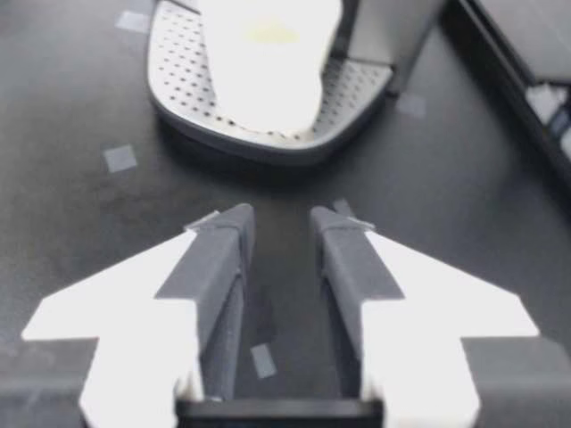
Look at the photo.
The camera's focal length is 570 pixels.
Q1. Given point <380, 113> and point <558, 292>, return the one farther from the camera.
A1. point <380, 113>

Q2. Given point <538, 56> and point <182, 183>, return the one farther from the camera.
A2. point <538, 56>

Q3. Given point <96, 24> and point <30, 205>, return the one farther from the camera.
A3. point <96, 24>

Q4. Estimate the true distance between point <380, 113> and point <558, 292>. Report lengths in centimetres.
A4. 18.0 centimeters

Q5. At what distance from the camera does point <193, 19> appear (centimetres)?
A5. 42.4 centimeters

